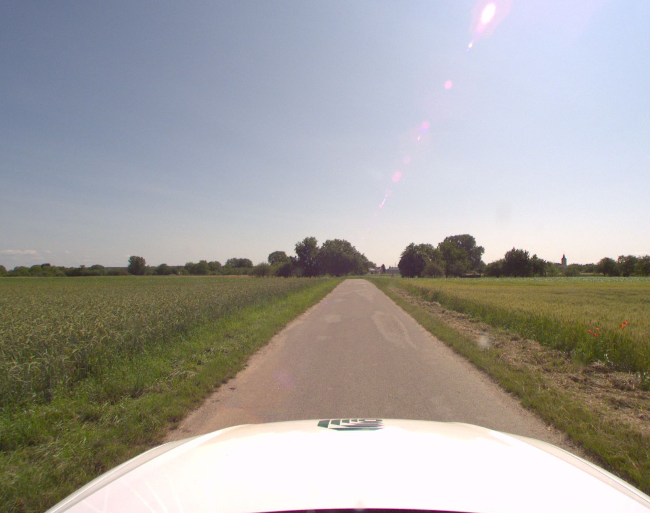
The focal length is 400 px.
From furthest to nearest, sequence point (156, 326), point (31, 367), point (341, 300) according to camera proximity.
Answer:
1. point (341, 300)
2. point (156, 326)
3. point (31, 367)

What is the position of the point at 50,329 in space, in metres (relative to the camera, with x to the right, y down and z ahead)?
(-4.04, 1.08, 6.04)

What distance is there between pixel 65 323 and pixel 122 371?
4.36 feet

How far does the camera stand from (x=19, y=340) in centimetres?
556

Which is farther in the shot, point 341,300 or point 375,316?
point 341,300

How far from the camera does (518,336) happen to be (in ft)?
26.1

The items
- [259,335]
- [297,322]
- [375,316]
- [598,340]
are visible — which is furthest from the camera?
[375,316]

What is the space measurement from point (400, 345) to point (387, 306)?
904cm

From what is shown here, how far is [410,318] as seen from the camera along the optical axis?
12.5 m

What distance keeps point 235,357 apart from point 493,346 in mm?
4779

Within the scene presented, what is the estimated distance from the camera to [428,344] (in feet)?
26.7

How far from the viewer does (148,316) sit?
8001 millimetres

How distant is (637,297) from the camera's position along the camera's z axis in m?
18.9

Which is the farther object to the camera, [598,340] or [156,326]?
[156,326]

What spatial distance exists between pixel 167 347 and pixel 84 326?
1.42m

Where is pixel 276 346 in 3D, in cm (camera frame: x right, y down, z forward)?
(-99, 187, 829)

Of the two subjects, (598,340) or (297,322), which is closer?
(598,340)

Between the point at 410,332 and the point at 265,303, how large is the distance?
7.12m

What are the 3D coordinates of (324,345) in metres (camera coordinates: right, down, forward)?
(0.01, 1.83, 8.18)

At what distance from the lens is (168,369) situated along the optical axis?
5.81 metres

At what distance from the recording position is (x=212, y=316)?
1035 cm

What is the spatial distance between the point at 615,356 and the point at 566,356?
0.85m

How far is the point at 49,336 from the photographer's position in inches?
224
